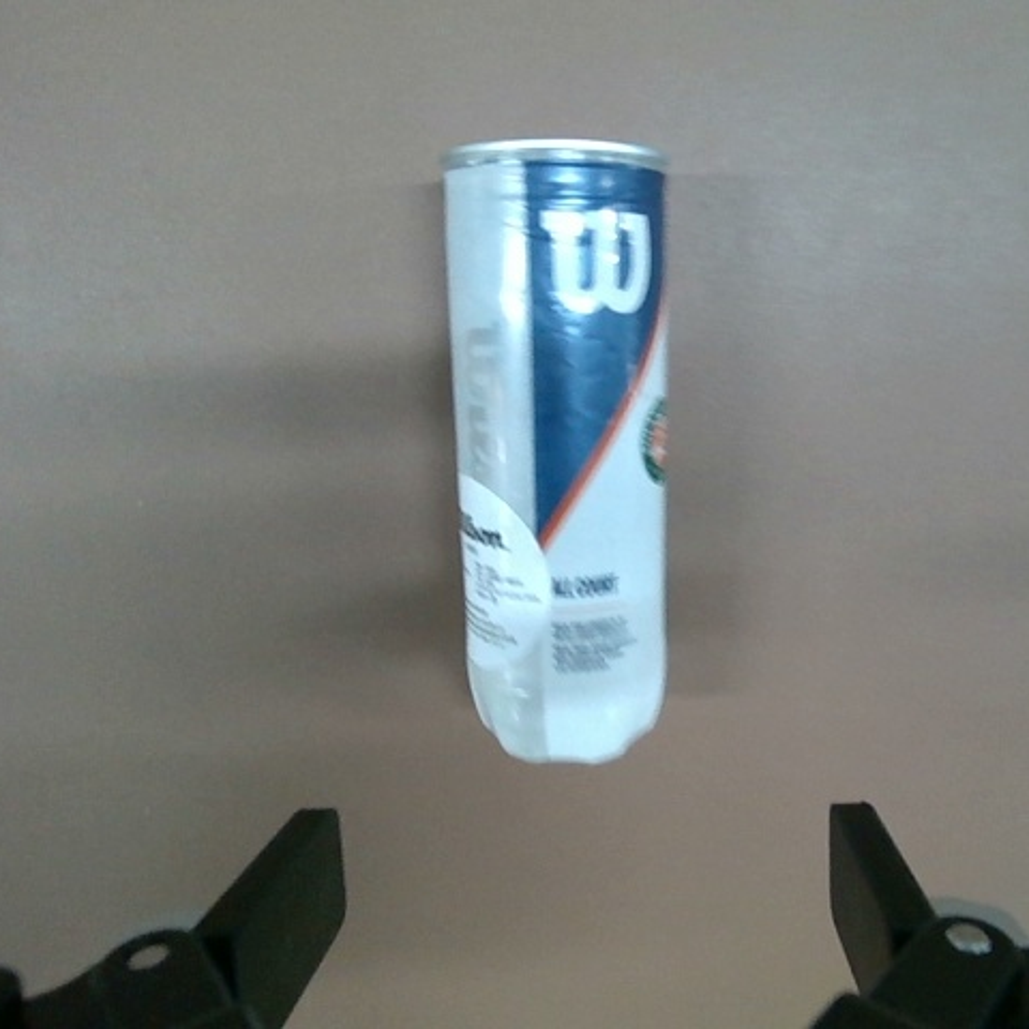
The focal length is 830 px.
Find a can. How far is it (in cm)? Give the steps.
Pixel: (554, 219)
Edge pixels: (553, 139), (561, 759)
Span in the image = √((561 - 553)² + (759 - 139)²) = 620 px
True span ≈ 19.5 cm
Distance = focal length × true span / span in the image = 830 × 19.5 / 620 = 26.1 cm
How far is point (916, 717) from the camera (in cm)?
36.1
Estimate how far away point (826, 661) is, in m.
0.353
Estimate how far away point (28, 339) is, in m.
0.313
